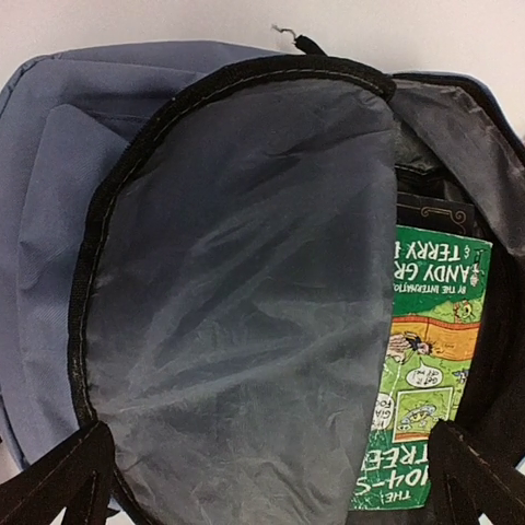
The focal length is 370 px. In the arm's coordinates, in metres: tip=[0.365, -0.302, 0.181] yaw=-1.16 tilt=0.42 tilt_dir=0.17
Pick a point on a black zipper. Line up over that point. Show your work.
Black zipper: pixel (475, 90)
Spot straight below the gripper: (259, 358)
Error right in the image ≈ 0.135 m
Error up in the image ≈ 0.150 m
Image right, in the arm's axes = (cos(yaw), sin(yaw)) = (cos(-1.16), sin(-1.16)) = (0.399, -0.917)
Image up, in the arm's axes = (-sin(yaw), cos(yaw)) = (0.917, 0.399)
Move = error right · image right + error up · image up = 0.135 · (0.399, -0.917) + 0.150 · (0.917, 0.399) = (0.191, -0.064) m
Target = tip + move = (0.365, -0.302) + (0.191, -0.064) = (0.556, -0.366) m
Distance to move = √(0.191² + (-0.064)²) = 0.201 m
Already lined up (within 0.02 m)? 0.201 ≥ 0.02, so no
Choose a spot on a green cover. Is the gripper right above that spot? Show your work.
Green cover: pixel (441, 268)
Spot straight below the gripper: (259, 358)
Error right in the image ≈ 0.111 m
Error up in the image ≈ 0.039 m
Image right, in the arm's axes = (cos(yaw), sin(yaw)) = (cos(-1.16), sin(-1.16)) = (0.399, -0.917)
Image up, in the arm's axes = (-sin(yaw), cos(yaw)) = (0.917, 0.399)
Move = error right · image right + error up · image up = 0.111 · (0.399, -0.917) + 0.039 · (0.917, 0.399) = (0.080, -0.086) m
Target = tip + move = (0.365, -0.302) + (0.080, -0.086) = (0.445, -0.388) m
Distance to move = √(0.080² + (-0.086)²) = 0.117 m
Lined up (within 0.02 m)? 0.117 ≥ 0.02, so no
